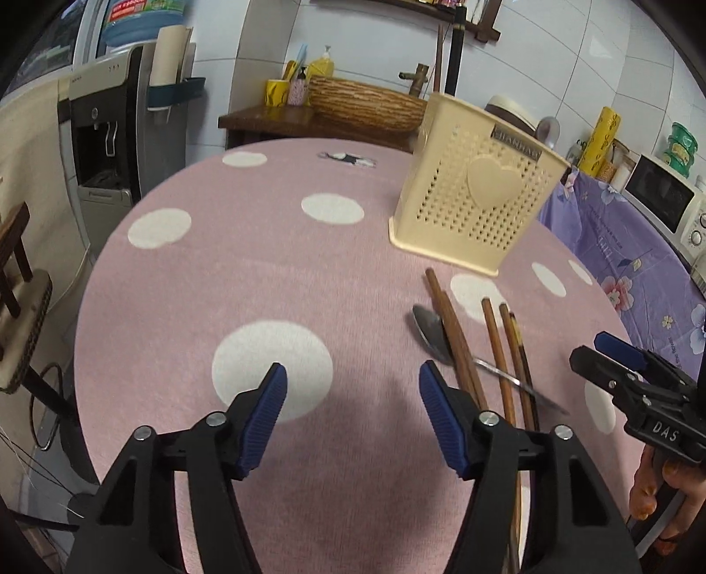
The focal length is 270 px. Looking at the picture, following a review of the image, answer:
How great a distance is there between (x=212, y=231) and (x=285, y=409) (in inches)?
6.82

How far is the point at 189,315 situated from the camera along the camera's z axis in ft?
0.505

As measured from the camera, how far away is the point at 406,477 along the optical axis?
0.118m

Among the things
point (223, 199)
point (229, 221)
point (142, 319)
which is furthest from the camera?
point (223, 199)

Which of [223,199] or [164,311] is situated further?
[223,199]

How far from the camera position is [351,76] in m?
0.803

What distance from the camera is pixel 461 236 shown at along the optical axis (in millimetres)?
246

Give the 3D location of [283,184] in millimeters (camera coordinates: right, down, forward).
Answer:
(-87, -138, 307)

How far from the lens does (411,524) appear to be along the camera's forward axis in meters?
0.099

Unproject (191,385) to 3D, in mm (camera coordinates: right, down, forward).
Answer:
(-90, 49, 125)

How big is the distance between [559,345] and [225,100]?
3.085ft

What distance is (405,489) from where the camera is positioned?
0.113 metres

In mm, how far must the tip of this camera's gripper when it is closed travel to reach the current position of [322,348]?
39

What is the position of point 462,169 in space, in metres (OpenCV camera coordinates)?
(0.091, -0.107, 0.196)

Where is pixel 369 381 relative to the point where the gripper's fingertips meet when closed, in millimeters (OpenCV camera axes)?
(9, 16, 25)

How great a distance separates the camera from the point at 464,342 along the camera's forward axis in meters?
0.181

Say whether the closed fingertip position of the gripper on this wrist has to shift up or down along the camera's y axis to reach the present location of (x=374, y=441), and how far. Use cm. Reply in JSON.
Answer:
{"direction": "down", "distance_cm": 4.3}

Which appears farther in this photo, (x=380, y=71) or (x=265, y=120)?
(x=380, y=71)

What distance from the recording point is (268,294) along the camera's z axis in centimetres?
18.3

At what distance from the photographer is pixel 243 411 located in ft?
0.254

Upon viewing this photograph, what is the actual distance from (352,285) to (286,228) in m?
0.091

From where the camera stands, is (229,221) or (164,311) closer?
(164,311)

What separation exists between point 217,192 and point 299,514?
30.9 cm

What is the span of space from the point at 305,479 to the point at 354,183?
0.351 meters

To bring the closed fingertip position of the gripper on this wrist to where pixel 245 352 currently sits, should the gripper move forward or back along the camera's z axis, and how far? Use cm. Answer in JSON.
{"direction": "forward", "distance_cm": 1.9}

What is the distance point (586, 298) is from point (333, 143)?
21.85 inches

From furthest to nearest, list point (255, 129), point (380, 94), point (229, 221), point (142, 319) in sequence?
1. point (255, 129)
2. point (380, 94)
3. point (229, 221)
4. point (142, 319)
